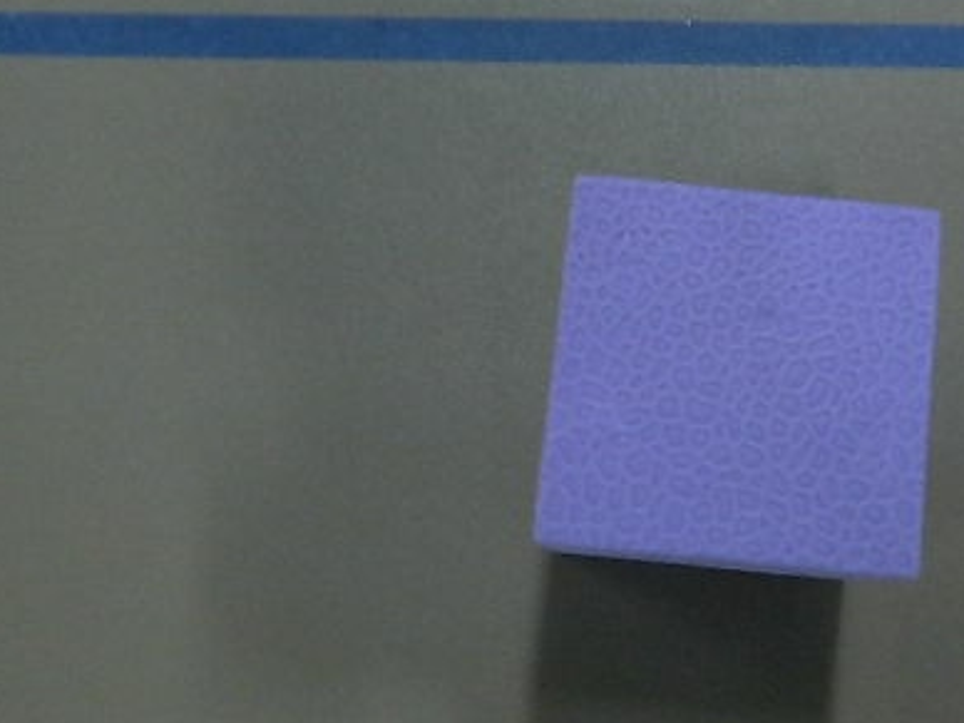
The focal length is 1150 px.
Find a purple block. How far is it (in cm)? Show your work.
Pixel: (739, 388)
Endpoints: (554, 361), (927, 397)
Size in the image = sqrt((927 - 554)^2 + (397 - 361)^2) = 375 px
Physical size: about 6.0 cm
Depth = focal length * physical size / size in the image = 1150 * 6.0 / 375 = 18.4 cm
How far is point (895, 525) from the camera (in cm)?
18.0
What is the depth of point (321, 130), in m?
0.251
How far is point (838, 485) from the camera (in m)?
0.180
